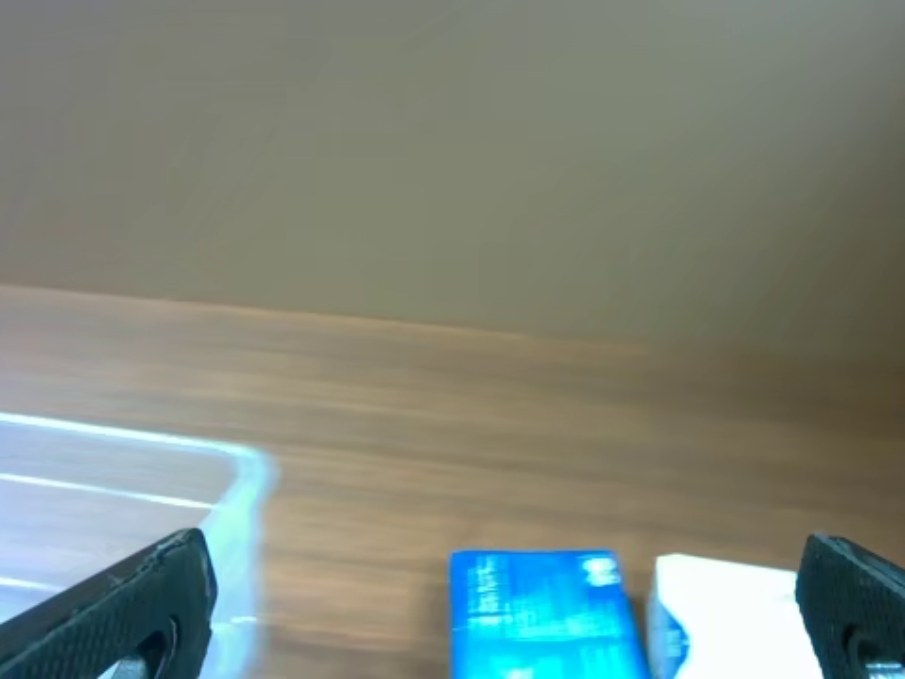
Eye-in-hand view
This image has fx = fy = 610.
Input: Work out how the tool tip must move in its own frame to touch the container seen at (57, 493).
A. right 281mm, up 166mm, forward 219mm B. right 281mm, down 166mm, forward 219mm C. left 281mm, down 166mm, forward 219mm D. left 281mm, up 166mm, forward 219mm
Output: C.
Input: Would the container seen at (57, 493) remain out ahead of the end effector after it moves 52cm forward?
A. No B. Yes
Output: A.
